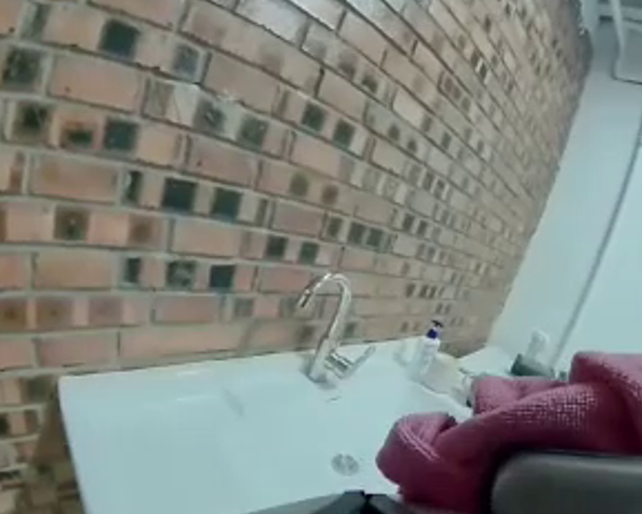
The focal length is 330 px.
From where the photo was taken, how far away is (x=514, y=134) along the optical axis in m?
1.099

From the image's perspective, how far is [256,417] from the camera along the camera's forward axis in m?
0.539

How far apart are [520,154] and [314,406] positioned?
1.200m

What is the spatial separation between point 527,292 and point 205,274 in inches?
65.15

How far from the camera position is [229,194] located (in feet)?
1.761

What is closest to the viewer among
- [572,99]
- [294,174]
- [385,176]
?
[294,174]

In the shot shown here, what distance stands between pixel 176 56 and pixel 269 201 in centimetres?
26.0

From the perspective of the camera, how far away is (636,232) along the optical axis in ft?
4.086

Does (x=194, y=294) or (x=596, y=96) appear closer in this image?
(x=194, y=294)

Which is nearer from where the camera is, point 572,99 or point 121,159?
point 121,159

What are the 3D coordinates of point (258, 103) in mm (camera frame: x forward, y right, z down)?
(520, -97, -237)

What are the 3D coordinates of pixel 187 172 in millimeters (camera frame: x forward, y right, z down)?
(484, -190, -125)

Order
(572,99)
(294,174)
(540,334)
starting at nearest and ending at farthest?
(294,174)
(540,334)
(572,99)

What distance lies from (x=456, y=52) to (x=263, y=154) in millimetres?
583

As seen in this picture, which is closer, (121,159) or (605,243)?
(121,159)

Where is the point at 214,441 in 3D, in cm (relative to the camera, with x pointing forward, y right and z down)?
(45.7, -17.2, 27.5)

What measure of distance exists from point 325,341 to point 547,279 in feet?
4.708

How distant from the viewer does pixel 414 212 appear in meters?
0.859

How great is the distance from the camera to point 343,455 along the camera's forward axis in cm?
53.3

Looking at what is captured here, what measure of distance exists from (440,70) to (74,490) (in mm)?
1158

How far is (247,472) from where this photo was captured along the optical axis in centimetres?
43.0

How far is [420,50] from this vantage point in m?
0.691

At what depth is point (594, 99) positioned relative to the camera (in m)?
1.475
